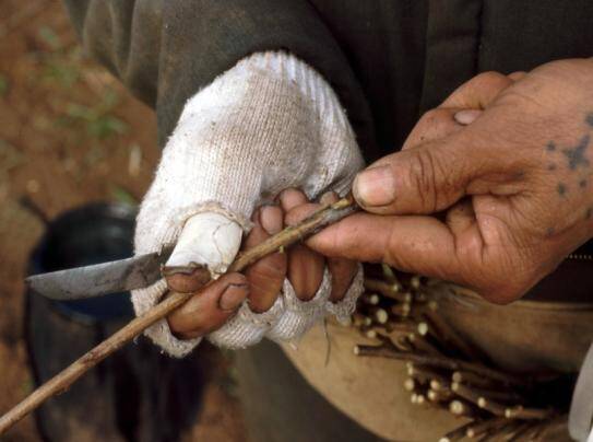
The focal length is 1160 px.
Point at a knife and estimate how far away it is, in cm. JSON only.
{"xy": [101, 277], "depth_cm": 41.1}
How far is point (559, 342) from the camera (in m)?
0.49
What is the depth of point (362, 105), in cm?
48.8
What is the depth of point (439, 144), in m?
0.42
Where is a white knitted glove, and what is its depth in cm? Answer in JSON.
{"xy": [246, 175], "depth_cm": 44.1}
